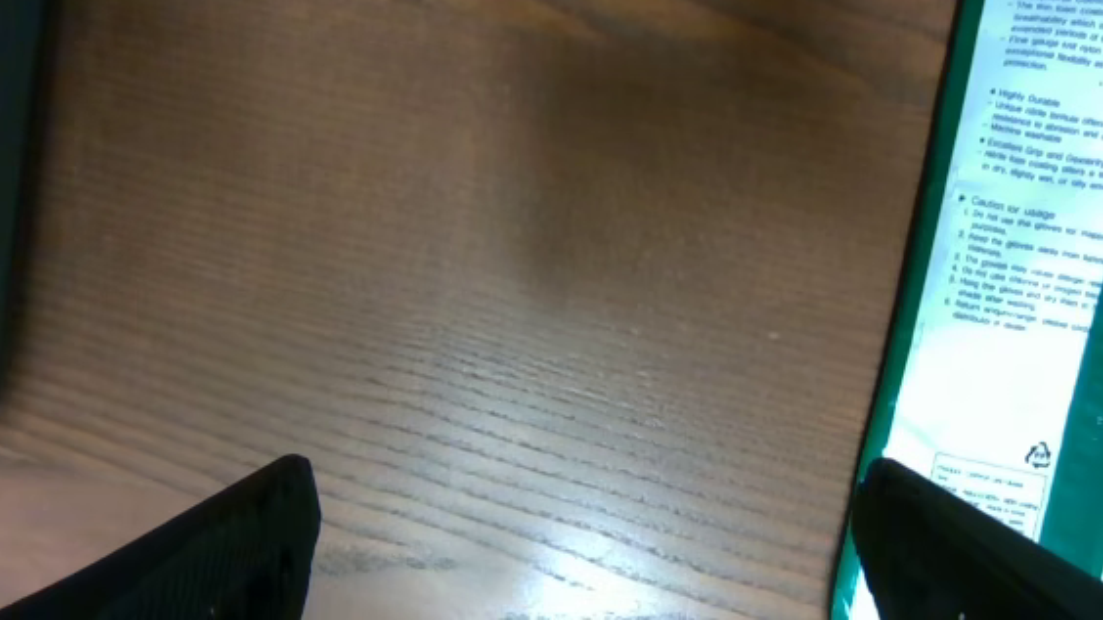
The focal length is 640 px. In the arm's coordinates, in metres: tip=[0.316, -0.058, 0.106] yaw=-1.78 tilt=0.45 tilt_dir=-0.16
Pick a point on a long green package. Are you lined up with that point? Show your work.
Long green package: at (1037, 401)
Going straight down, the gripper lands at: (584, 369)
Error right in the image ≈ 0.138 m
Error up in the image ≈ -0.005 m
Image right, in the arm's axes = (cos(yaw), sin(yaw)) = (cos(-1.78), sin(-1.78)) = (-0.208, -0.978)
Image up, in the arm's axes = (-sin(yaw), cos(yaw)) = (0.978, -0.208)
Move = error right × image right + error up × image up = 0.138 × (-0.208, -0.978) + (-0.005) × (0.978, -0.208) = (-0.034, -0.134) m
Goal = tip + move = (0.316, -0.058) + (-0.034, -0.134) = (0.282, -0.192) m
Distance to move = √((-0.034)² + (-0.134)²) = 0.138 m
Lined up (within 0.02 m)? 0.138 ≥ 0.02, so no
